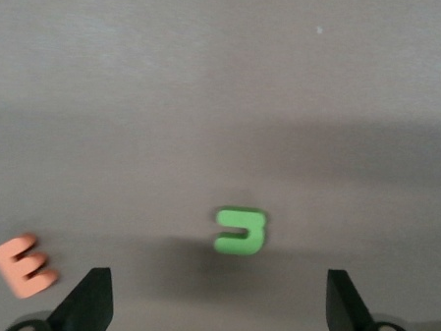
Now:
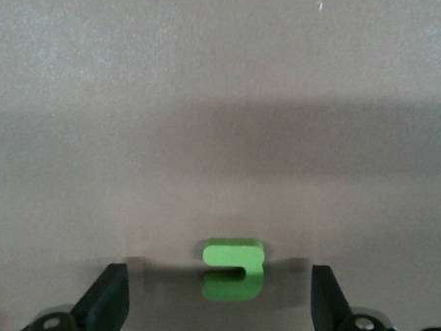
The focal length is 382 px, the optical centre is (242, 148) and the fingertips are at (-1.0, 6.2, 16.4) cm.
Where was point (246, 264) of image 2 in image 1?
[250, 227]
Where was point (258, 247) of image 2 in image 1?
[261, 213]
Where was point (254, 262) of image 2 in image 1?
[257, 225]
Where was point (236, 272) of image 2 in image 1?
[241, 232]
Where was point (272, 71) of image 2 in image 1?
[279, 79]
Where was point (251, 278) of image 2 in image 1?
[254, 237]
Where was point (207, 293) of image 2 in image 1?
[217, 247]
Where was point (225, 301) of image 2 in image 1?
[231, 254]
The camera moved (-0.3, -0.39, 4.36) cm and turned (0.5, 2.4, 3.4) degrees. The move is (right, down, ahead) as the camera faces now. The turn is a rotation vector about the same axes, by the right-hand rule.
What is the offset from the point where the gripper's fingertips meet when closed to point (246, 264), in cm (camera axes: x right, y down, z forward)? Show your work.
Same point in image 1: (250, 227)
Lens distortion: small
With the camera's turn undone = (250, 227) rotated by (-0.5, -2.4, -3.4) degrees = (239, 230)
Parallax in y = 230 - 264 = -34 px
Pixels from centre = 230 - 148 = 82 px
Depth = (focal length × move down - pixels from centre × move ahead) / parallax = (382 × (-0.39) - 82 × 4.36) / (-34) = (-148.98 - 357.52) / (-34) = -506.5 / (-34) = 14.9 cm
Right of the camera = (x - centre x) × depth / focal length = (246 - 242) × 14.9 / 382 = 0.2 cm
Down from the camera = (y - centre y) × depth / focal length = (264 - 148) × 14.9 / 382 = 4.5 cm
Offset = (right, down, depth) - fingertips = (0.2, 4.5, 14.9) - (-1.0, 6.2, 16.4) = (1.2, -1.7, -1.5) cm
Between the fingers? maybe
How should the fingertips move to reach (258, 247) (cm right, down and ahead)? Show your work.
Same point in image 1: (261, 213)
Lens distortion: small
With the camera's turn undone = (261, 213) rotated by (-0.5, -2.4, -3.4) degrees = (249, 216)
Parallax in y = 216 - 247 = -31 px
Pixels from centre = 216 - 148 = 68 px
Depth = (focal length × move down - pixels from centre × move ahead) / parallax = (382 × (-0.39) - 68 × 4.36) / (-31) = (-148.98 - 296.48) / (-31) = -445.46 / (-31) = 14.4 cm
Right of the camera = (x - centre x) × depth / focal length = (258 - 242) × 14.4 / 382 = 0.6 cm
Down from the camera = (y - centre y) × depth / focal length = (247 - 148) × 14.4 / 382 = 3.7 cm
Offset = (right, down, depth) - fingertips = (0.6, 3.7, 14.4) - (-1.0, 6.2, 16.4) = (1.6, -2.5, -2.0) cm
Between the fingers? no
